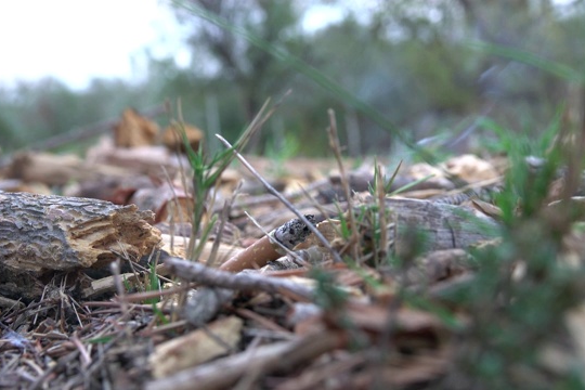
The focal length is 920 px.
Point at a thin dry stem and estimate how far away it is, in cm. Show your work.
Pixel: (345, 185)
Edges: (329, 108), (360, 264)
Size in the image = sqrt((360 - 329)**2 + (264 - 108)**2) = 159 px
Actual size ~ 5.2 cm
Distance = focal length * actual size / size in the image = 920 * 5.2 / 159 = 30.1 cm
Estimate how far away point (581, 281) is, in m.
0.230
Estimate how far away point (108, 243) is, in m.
0.377
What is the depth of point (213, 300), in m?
0.288
